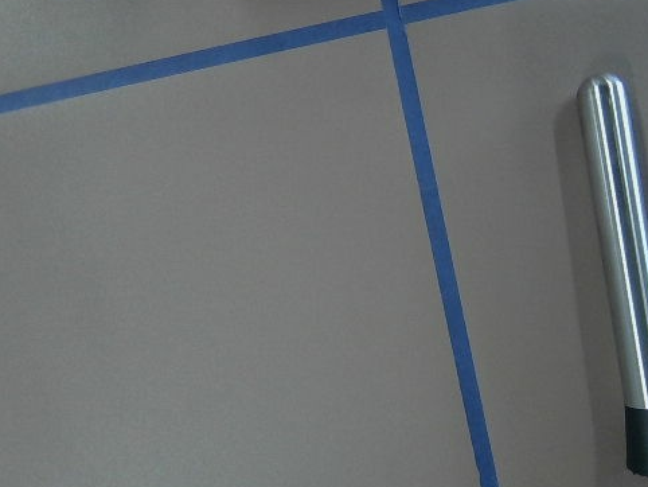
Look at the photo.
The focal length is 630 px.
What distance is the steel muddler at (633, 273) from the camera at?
Around 31.5 centimeters.
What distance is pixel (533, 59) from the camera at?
Around 33.2 centimeters.
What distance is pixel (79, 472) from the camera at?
Around 35.9 centimeters.
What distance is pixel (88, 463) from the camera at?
Around 35.8 centimeters.
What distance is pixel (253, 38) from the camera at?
Around 34.5 centimeters.
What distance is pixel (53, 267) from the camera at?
Around 35.7 centimeters.
